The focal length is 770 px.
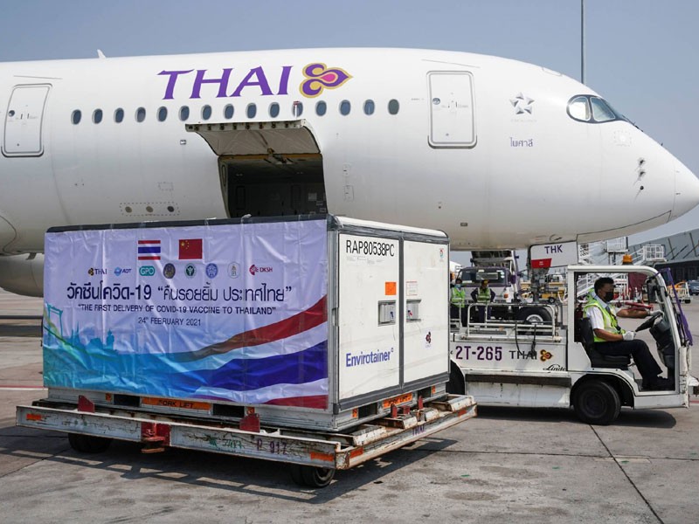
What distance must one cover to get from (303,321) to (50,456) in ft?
11.0

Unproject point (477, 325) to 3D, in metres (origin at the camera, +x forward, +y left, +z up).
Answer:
(10.58, -1.77, -0.88)

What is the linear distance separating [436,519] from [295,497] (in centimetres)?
129

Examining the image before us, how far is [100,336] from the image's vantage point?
8.07 metres

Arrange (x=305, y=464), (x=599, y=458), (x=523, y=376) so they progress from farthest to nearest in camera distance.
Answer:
1. (x=523, y=376)
2. (x=599, y=458)
3. (x=305, y=464)

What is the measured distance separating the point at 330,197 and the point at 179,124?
3.36 m

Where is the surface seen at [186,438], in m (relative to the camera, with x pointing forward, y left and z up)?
(7.21, 1.53, -1.66)

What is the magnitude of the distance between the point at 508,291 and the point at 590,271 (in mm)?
21993

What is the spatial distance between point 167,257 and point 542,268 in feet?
27.2

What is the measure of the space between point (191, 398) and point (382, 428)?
6.16ft

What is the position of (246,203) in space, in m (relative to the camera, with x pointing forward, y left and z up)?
(16.79, 2.24, 1.29)

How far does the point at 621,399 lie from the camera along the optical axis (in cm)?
955

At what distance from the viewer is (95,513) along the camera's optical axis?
602 cm

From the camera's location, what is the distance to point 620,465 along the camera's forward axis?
7.37m

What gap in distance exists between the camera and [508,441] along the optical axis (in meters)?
8.47

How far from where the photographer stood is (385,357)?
7215 mm

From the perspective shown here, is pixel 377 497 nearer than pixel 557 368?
Yes

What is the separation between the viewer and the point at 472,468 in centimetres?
729

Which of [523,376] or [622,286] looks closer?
[523,376]

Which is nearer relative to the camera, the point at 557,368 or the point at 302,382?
the point at 302,382

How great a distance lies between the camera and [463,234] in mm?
15038

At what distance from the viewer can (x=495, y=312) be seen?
14189 millimetres

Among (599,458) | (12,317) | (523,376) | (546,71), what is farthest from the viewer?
(12,317)
